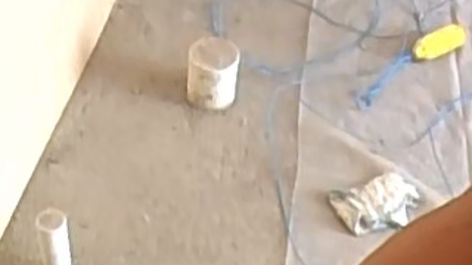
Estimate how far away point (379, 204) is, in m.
1.70
